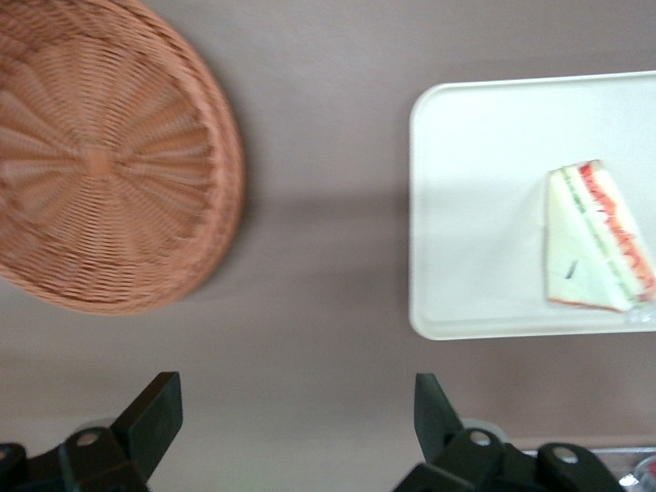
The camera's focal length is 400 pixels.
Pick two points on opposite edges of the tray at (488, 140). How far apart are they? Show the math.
Actual size ≈ 26.8 cm
Opposite edges: (533, 79), (533, 334)
Size in the image = 334 - 79 = 255 px
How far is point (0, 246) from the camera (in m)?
0.39
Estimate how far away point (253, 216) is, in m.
0.41
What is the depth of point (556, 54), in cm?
35.6
